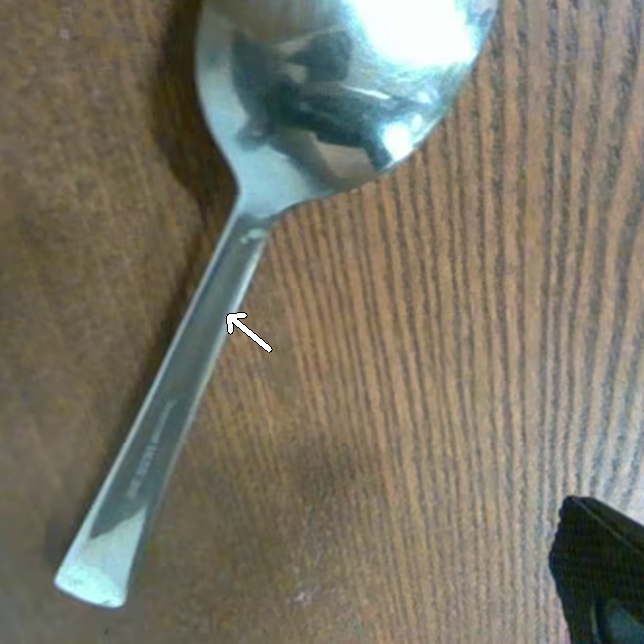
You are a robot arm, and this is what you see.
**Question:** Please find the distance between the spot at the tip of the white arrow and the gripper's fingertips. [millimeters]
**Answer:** 45

